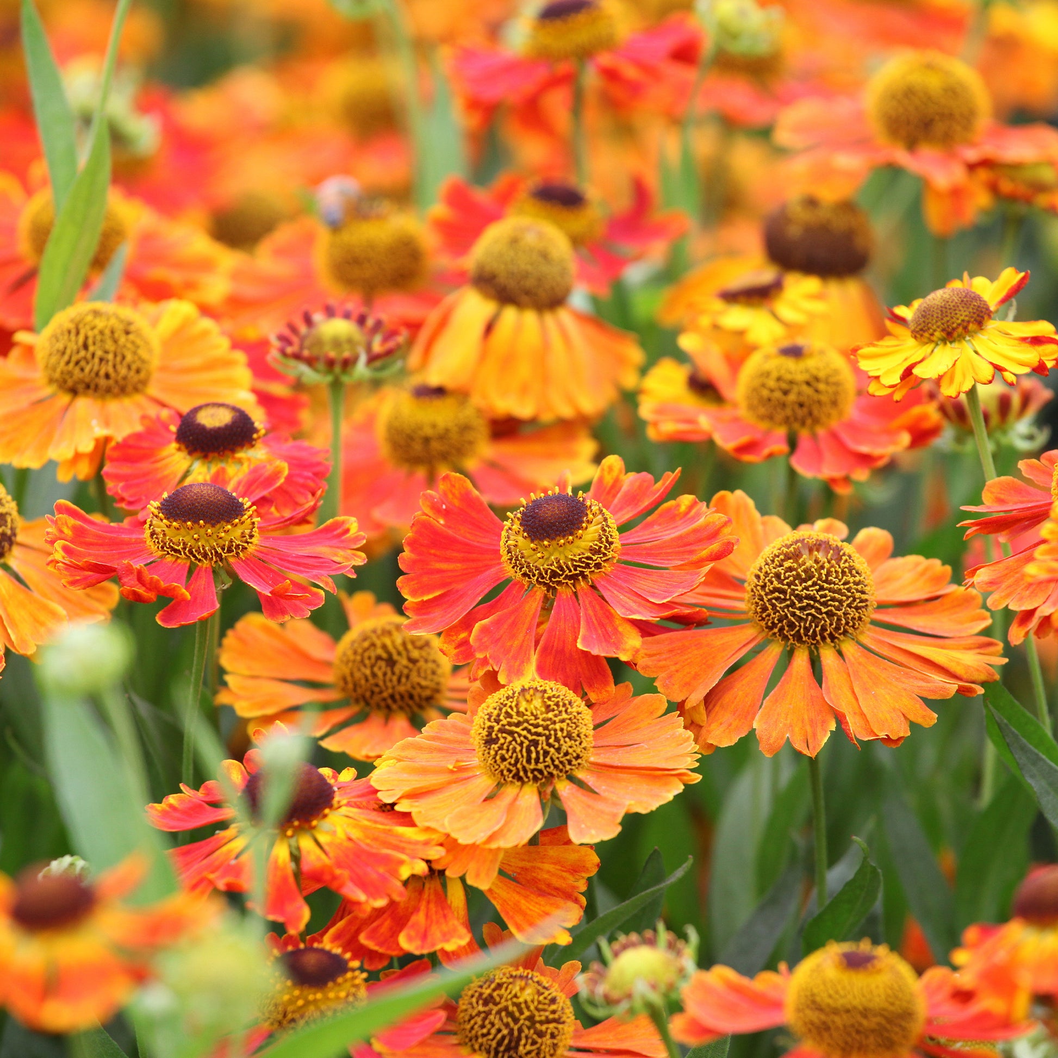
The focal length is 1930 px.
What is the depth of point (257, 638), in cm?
34.6
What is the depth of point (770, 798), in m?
0.360
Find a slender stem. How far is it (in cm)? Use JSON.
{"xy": [195, 695], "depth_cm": 29.6}
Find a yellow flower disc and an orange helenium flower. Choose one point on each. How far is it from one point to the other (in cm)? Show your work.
Yellow flower disc: at (809, 590), depth ≈ 31.2 cm
Orange helenium flower: at (820, 626), depth ≈ 31.4 cm
Gap across the image ≈ 0.6 cm
Depth gap = 31.4 − 31.2 = 0.2 cm
Total distance = √(gap across the image² + depth gap²) = √(0.6² + 0.2²) = 0.6 cm
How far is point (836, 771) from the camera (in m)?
0.375
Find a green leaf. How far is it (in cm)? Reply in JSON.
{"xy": [98, 794], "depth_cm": 24.4}
